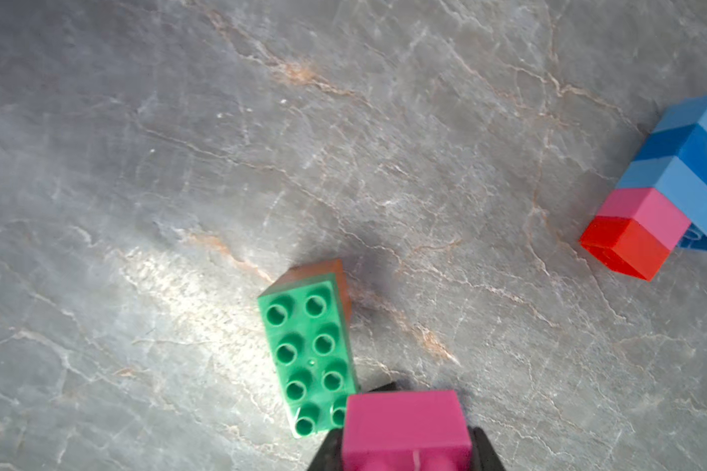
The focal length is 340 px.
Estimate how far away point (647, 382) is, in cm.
23.5
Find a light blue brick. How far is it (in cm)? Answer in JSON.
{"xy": [664, 173], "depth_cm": 18.2}
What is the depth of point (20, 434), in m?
0.193
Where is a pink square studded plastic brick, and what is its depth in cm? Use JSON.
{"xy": [406, 444], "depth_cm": 7.7}
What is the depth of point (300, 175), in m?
0.189
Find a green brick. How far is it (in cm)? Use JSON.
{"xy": [303, 314], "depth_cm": 14.2}
